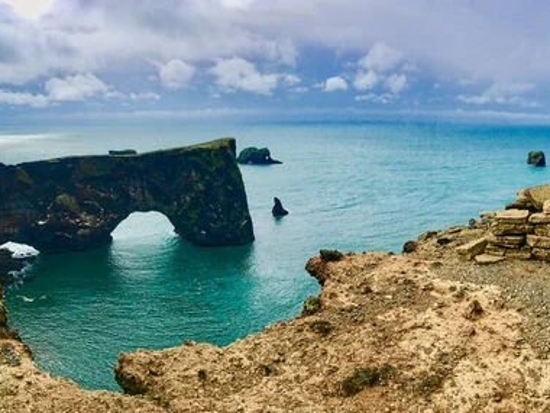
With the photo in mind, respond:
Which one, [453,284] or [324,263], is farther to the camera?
[324,263]

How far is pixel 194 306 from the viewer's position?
56.3m

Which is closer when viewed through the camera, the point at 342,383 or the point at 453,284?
the point at 342,383

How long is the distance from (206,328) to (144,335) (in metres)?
5.88

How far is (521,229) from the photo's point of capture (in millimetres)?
26312

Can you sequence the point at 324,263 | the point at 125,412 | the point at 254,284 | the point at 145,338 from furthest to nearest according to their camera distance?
1. the point at 254,284
2. the point at 145,338
3. the point at 324,263
4. the point at 125,412

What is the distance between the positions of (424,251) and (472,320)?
9.02 meters

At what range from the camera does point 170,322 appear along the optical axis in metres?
51.5

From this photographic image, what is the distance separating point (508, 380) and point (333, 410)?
5.94 metres

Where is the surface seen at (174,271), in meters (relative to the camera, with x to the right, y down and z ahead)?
(-13.74, 8.92, 70.12)

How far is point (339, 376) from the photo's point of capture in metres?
18.7

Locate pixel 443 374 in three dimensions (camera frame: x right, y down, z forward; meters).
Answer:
(5.92, 5.90, 18.01)

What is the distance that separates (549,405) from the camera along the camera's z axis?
52.2ft

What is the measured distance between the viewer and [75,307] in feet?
185

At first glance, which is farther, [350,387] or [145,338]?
[145,338]

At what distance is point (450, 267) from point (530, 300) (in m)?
4.95

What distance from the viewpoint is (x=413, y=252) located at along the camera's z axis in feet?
98.0

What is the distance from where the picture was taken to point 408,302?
2291 centimetres

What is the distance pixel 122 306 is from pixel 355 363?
42.6 meters

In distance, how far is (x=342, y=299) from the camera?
2422 cm

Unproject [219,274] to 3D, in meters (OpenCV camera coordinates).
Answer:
(-7.53, 9.21, 69.37)

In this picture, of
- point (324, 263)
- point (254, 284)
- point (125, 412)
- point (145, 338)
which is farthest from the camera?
point (254, 284)

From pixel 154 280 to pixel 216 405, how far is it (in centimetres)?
5122
